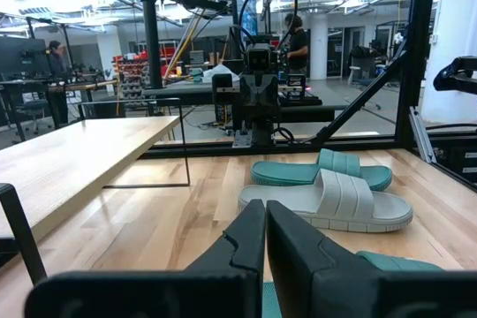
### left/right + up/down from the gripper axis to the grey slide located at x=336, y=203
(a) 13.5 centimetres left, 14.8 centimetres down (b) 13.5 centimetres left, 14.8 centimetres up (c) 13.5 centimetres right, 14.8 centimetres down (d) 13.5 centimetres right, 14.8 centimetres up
(c) 13.5 centimetres right, 14.8 centimetres down

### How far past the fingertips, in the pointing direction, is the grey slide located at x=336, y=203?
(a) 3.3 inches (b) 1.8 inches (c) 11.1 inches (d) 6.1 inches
(c) 11.1 inches

